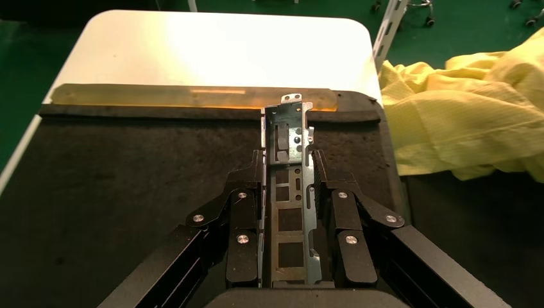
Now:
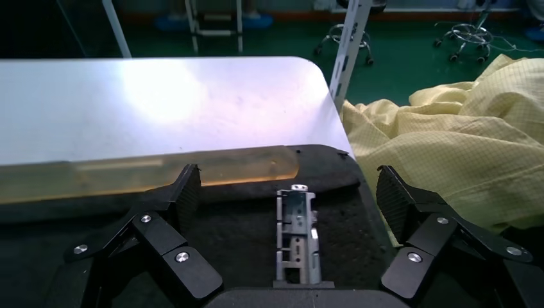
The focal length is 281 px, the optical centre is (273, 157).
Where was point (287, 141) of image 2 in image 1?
[332, 87]
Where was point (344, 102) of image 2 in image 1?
[384, 62]
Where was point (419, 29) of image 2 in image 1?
out of view
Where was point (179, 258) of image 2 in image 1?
on the gripper
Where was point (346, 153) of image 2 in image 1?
[375, 100]
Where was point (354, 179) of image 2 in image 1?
[376, 116]
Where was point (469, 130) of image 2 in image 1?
[481, 92]
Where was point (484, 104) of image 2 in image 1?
[504, 72]
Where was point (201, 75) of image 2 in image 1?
[271, 30]
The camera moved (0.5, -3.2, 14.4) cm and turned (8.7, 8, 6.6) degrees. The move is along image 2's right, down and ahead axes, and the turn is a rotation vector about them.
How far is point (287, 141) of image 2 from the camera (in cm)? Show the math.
Same point in image 1: (332, 87)
Lens distortion: small
Without the rotation = (332, 87) rotated by (-8.7, -8, -6.6) degrees = (285, 128)
Shift in y = 128 − 141 = -13 px
Pixels from centre = 128 − 157 = -29 px
Depth = (focal length × move down − pixels from centre × move ahead) ÷ shift = (281 × (-3.2) − (-29) × 14.4) ÷ (-13) = (-899.2 − (-417.6)) ÷ (-13) = -481.6 ÷ (-13) = 37.0 cm
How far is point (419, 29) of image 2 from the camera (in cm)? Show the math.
Same point in image 1: out of view, so can't triangulate
Depth ≈ 233.8 cm
